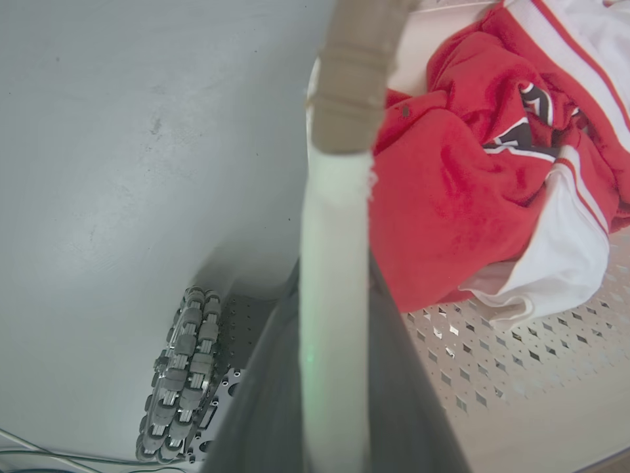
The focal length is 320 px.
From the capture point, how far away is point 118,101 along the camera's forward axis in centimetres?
20.1

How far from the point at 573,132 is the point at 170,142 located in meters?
0.249

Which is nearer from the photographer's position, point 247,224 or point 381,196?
point 381,196

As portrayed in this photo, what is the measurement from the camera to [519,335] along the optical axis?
216 mm

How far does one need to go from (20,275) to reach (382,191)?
0.253 metres

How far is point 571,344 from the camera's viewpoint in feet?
0.674

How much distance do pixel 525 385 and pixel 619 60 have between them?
0.203 metres

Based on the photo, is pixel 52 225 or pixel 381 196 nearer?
pixel 381 196

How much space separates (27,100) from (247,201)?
140 millimetres

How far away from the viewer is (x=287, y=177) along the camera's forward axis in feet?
0.754

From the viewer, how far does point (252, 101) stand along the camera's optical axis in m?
0.209

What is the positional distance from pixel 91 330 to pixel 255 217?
0.151 m

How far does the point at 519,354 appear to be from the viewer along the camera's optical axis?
20.5cm

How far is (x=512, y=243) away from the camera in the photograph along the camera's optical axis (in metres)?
0.180

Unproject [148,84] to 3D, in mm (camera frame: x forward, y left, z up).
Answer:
(199, 101, 92)

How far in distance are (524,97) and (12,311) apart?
36.8 centimetres

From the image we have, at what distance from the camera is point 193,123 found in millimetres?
211

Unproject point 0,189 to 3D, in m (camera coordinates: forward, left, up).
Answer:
(0.211, 0.199, 0.030)

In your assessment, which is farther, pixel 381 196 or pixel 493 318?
pixel 493 318

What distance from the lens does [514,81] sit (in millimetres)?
167

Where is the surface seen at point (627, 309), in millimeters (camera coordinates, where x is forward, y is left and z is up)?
(216, -232, -55)
